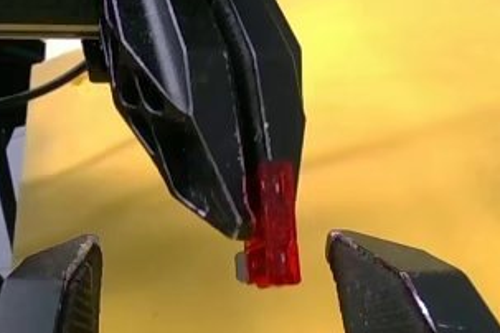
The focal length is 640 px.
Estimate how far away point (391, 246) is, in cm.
8.8
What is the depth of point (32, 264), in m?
0.082
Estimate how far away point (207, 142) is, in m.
0.105
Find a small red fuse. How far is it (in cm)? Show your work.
Location: (271, 226)
Edge pixels: (269, 162), (269, 287)
Span in pixels = 287 - 162 = 125 px
Actual span ≈ 2.1 cm
Distance from the camera = focal length × actual span / span in pixels = 640 × 2.1 / 125 = 10.8 cm
